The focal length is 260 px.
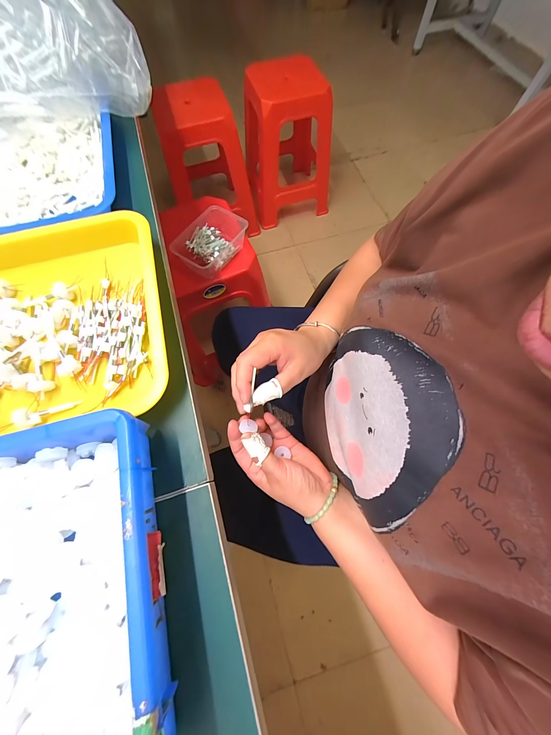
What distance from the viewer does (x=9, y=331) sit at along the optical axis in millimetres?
284

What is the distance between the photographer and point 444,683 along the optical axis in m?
0.23

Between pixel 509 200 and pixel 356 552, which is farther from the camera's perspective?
pixel 356 552

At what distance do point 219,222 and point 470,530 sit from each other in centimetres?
71.9

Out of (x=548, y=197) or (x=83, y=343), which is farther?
(x=83, y=343)

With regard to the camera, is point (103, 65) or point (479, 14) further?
point (479, 14)

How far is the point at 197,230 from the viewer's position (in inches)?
24.56

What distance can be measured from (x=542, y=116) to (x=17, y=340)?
1.623 feet

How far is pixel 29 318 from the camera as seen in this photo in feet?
0.94

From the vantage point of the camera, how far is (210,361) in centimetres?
87.9

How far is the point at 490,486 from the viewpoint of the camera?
6.71 inches

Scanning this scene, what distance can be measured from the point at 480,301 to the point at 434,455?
0.12 metres

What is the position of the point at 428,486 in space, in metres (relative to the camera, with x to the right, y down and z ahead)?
(0.115, 0.090, 0.196)

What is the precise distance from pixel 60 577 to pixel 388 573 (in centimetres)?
29.2

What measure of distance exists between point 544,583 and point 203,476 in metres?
0.24

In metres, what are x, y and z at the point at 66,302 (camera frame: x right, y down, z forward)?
(-0.237, -0.074, 0.295)

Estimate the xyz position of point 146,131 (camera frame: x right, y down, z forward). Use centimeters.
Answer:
(-42.2, -77.4, 85.1)

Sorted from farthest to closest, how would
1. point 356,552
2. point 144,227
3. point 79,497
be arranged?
point 144,227
point 356,552
point 79,497

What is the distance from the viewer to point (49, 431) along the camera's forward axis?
20.6cm

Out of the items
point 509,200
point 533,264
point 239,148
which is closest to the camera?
point 533,264

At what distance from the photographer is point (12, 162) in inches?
14.66

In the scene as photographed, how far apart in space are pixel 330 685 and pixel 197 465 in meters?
0.95

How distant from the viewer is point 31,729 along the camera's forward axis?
16.7 cm
